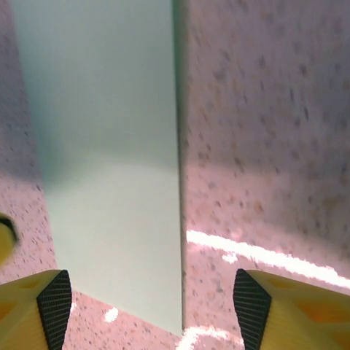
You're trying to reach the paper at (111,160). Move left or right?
Left.

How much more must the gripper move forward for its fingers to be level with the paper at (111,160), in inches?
2.7 inches.

